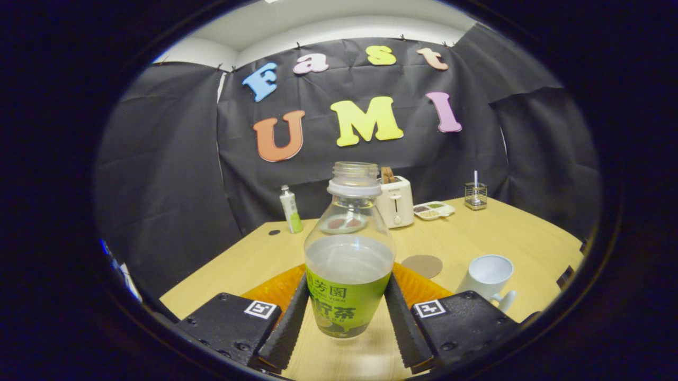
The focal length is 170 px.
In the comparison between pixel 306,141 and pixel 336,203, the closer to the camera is pixel 336,203.
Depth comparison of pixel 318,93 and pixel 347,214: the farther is pixel 318,93.
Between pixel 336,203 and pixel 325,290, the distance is 7 cm.
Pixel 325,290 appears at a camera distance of 9 cm.
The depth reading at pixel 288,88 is 78 cm.
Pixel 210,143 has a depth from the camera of 72 cm.
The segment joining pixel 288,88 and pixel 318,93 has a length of 21 cm.
